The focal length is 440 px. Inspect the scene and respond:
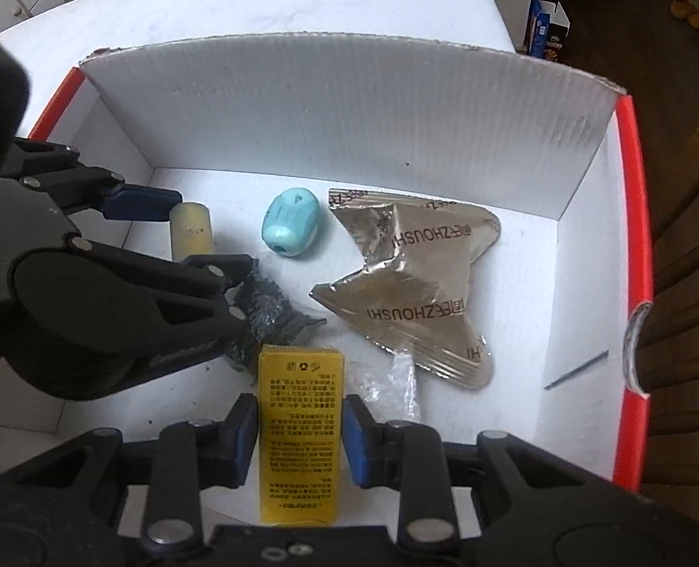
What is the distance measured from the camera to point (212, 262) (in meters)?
0.18

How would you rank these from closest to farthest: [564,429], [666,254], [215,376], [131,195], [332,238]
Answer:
[564,429] < [131,195] < [215,376] < [332,238] < [666,254]

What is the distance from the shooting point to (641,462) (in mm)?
98

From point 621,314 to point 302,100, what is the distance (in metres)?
0.17

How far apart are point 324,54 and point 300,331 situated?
0.442ft

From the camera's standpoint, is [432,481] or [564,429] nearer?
[432,481]

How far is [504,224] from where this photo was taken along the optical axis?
0.798 ft

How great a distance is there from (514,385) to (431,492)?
0.525ft

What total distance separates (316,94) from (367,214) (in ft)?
0.21

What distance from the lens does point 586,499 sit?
0.06 metres

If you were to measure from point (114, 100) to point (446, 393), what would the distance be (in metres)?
0.25

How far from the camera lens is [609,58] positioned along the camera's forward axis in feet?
4.21

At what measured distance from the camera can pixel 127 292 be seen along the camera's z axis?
117 mm

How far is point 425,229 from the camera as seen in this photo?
0.650 ft

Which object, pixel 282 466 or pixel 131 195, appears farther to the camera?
pixel 131 195

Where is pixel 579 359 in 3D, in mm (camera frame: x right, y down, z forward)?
(96, 30, 163)

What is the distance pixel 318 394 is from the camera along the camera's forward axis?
0.14 m

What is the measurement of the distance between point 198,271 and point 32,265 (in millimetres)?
68

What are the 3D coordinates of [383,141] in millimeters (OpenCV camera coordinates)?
(19, -74, 222)

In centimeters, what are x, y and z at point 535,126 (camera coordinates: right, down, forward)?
(8.6, -7.2, 18.1)

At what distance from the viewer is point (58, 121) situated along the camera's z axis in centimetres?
18.9

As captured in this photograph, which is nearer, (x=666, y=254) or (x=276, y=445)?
(x=276, y=445)

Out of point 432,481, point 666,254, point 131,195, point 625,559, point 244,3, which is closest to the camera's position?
point 625,559
